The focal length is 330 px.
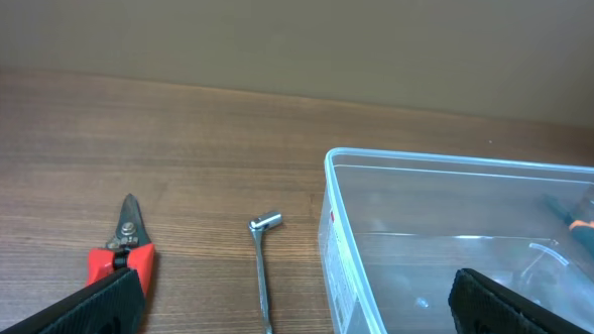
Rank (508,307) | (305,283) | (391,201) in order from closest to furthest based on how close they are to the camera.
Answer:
(508,307), (305,283), (391,201)

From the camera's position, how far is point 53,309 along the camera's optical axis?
68mm

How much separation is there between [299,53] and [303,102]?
8.4 centimetres

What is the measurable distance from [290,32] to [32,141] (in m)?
0.399

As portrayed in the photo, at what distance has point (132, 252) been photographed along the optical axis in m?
0.270

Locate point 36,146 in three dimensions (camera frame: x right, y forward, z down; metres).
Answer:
(-0.309, 0.388, -0.024)

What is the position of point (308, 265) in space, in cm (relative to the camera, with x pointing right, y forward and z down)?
(1.0, 30.3, 9.2)

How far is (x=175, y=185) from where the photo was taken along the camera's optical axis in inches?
14.45

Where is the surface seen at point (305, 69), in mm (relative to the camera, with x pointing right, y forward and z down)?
(15, 591, -176)

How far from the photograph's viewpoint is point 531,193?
33.7cm

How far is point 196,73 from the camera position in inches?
22.90

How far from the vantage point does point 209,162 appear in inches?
16.11

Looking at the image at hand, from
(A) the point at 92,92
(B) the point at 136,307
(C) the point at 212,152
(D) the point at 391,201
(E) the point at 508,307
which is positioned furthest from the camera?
(A) the point at 92,92

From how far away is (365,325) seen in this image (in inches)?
6.64

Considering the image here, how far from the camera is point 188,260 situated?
0.948 feet

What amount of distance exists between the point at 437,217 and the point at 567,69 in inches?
20.86

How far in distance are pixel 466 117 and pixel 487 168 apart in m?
0.398

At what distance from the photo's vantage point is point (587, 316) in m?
0.302

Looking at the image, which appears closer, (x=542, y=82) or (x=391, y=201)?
(x=391, y=201)

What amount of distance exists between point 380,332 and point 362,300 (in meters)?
0.020

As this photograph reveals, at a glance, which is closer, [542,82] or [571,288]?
[571,288]

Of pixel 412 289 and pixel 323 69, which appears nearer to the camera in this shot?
pixel 412 289

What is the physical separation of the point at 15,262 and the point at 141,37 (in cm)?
40.5
